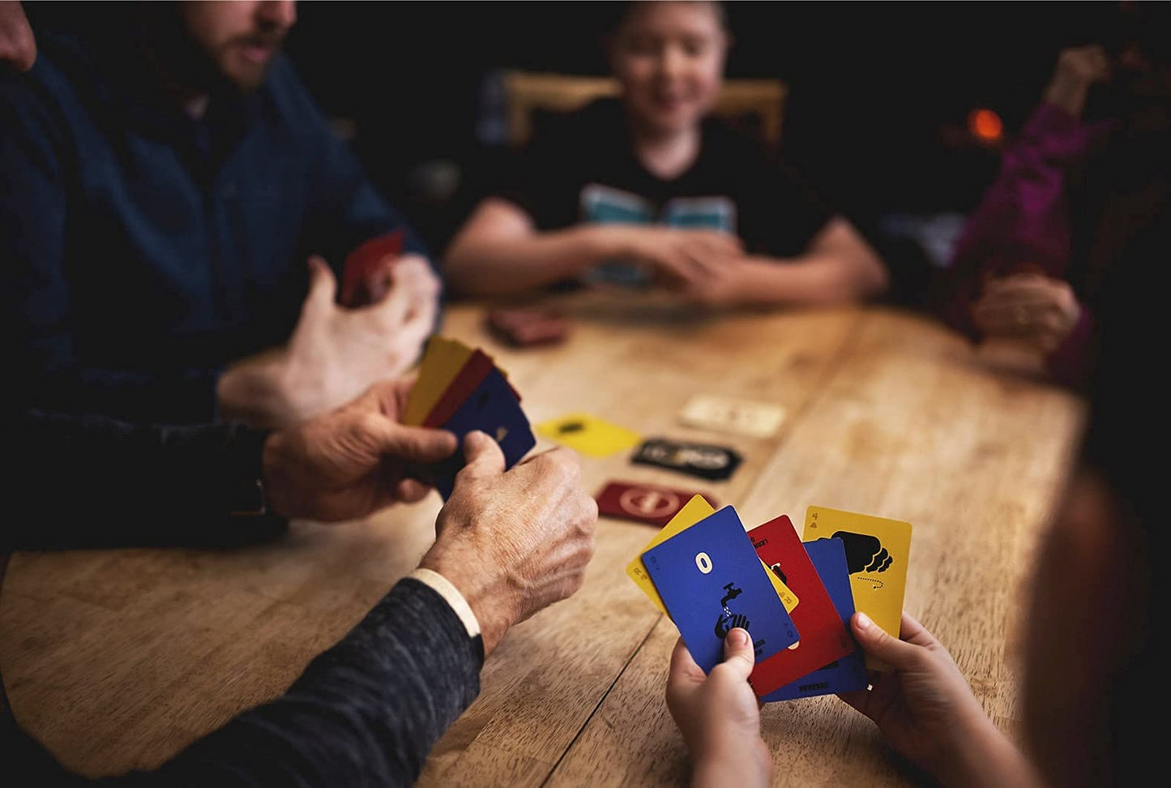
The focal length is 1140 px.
<question>how far is the yellow playing card at pixel (681, 526) from the blue playing card at pixel (844, 605) in real life
A: 64 mm
B: 102 mm
C: 40 mm
D: 25 mm</question>
<answer>B</answer>
<question>How far from the camera would you say the red playing card at pixel (805, 614) is?
A: 299 mm
B: 642 mm
C: 139 mm</question>
<answer>B</answer>
<question>Range to the surface at (402, 650)?
A: 595 mm
B: 311 mm</question>
<answer>A</answer>
<question>Let me know the depth of the surface at (1169, 267).
A: 182 mm
B: 1822 mm
C: 845 mm
D: 392 mm</question>
<answer>C</answer>
<question>Identify the one closer to the camera: the yellow playing card at pixel (681, 526) or the surface at (64, 566).
A: the yellow playing card at pixel (681, 526)
B: the surface at (64, 566)</question>
<answer>A</answer>
<question>hey which is further back, the blue card with number 0 at pixel (718, 589) or the surface at (224, 481)
A: the surface at (224, 481)
B: the blue card with number 0 at pixel (718, 589)</question>
<answer>A</answer>
<question>Estimate the distance between the camera and the blue playing card at pixel (844, 605).
A: 1262 mm
B: 640 mm</question>
<answer>B</answer>
<question>How far would I have to move to get from the red playing card at pixel (805, 614) to the blue card with number 0 at pixel (718, 589) in a straight line?
A: 52 mm
B: 24 mm</question>
<answer>A</answer>
